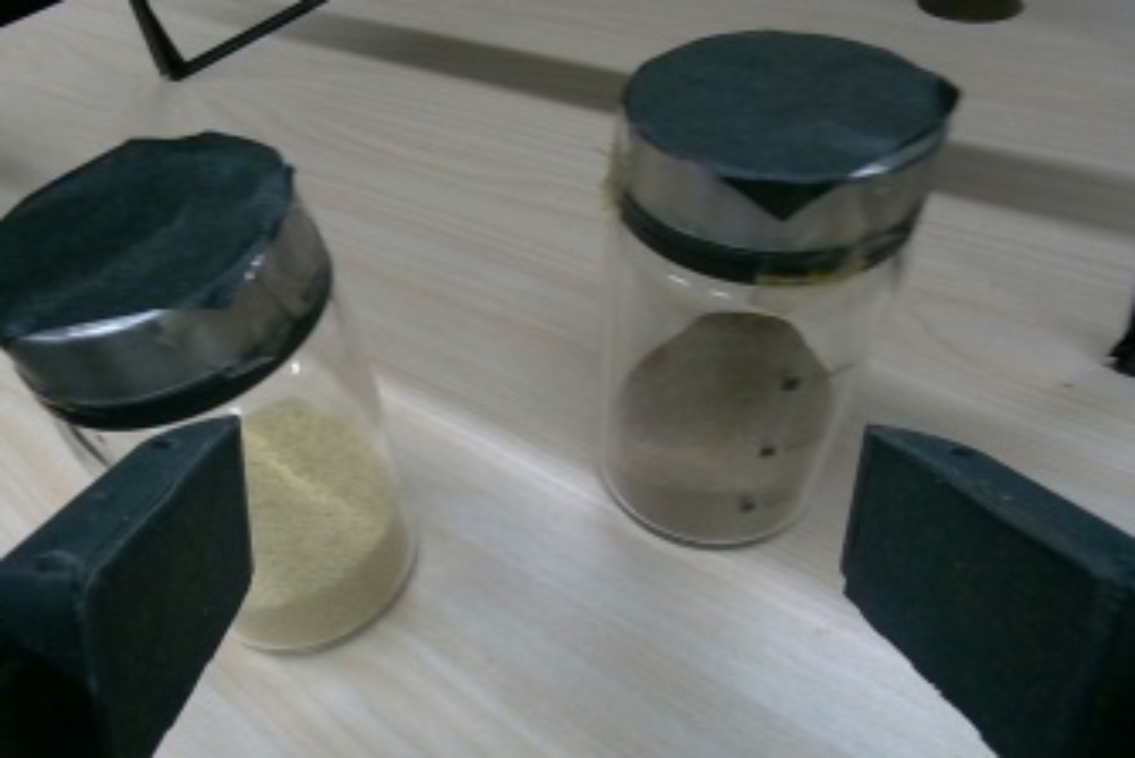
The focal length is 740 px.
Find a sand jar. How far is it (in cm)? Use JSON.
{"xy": [147, 283], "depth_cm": 10.7}
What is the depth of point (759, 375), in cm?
14.1
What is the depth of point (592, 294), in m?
0.26
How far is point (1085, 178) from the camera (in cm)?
27.9
